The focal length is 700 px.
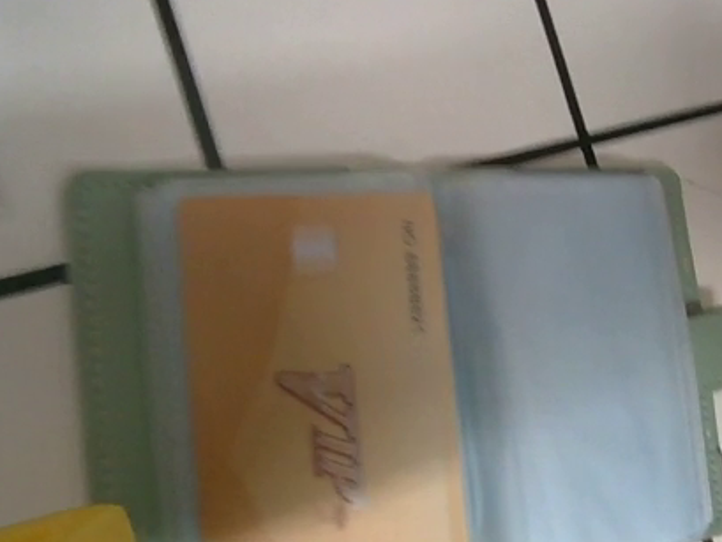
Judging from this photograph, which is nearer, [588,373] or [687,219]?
[588,373]

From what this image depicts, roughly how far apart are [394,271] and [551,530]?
73 mm

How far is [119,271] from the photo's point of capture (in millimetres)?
142

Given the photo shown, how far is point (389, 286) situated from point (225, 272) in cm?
3.5

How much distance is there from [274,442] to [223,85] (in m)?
0.077

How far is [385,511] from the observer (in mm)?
147

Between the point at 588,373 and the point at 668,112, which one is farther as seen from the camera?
the point at 668,112

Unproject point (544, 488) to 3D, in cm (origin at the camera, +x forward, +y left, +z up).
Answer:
(16.2, -4.4, -5.2)

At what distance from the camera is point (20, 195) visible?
0.139 metres

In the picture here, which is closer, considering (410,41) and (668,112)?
(410,41)

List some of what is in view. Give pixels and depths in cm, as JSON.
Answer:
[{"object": "holder", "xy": [103, 391], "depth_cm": 13.6}]

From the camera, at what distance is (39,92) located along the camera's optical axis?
143 mm

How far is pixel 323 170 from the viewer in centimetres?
16.1

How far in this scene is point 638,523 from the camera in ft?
0.563

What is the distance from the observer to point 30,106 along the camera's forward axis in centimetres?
14.2

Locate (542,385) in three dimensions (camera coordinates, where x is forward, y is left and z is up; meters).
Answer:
(0.167, -0.045, -0.028)

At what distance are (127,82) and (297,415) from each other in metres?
0.076

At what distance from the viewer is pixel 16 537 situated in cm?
8.7
